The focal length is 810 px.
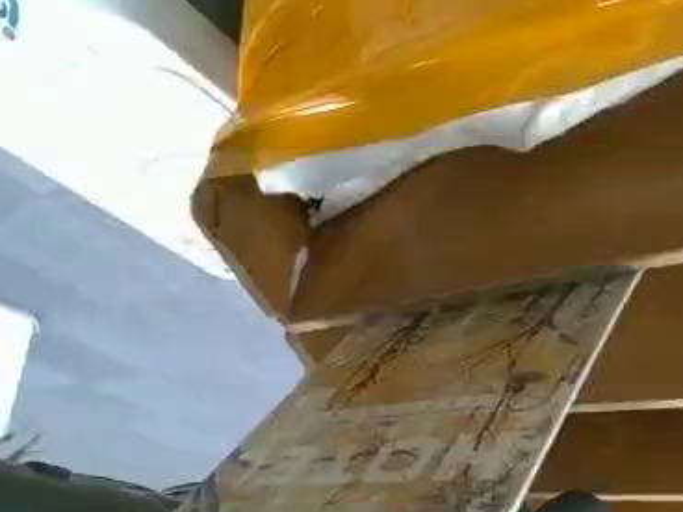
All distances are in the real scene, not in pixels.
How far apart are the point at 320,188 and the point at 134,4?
0.206ft

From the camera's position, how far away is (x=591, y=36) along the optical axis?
10.3cm

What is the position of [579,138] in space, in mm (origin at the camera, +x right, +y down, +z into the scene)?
(38, -19, 129)

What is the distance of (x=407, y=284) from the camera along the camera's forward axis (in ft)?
0.46

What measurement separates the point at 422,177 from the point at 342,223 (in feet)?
0.07

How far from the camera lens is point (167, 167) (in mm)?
219

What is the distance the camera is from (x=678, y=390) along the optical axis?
12.3 cm

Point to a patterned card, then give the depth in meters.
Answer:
[429,403], 0.109 meters

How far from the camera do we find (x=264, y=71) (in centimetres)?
15.2

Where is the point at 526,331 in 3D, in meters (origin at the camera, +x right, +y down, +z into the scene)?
(0.026, 0.011, 0.113)

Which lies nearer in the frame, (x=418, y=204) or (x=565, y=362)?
(x=565, y=362)

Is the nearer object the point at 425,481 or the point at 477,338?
the point at 425,481

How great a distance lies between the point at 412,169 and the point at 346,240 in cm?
1.9

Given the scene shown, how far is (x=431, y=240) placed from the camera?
14.2 centimetres

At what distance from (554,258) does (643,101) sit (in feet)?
0.09

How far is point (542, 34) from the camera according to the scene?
0.352 ft

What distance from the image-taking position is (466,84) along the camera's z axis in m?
0.12
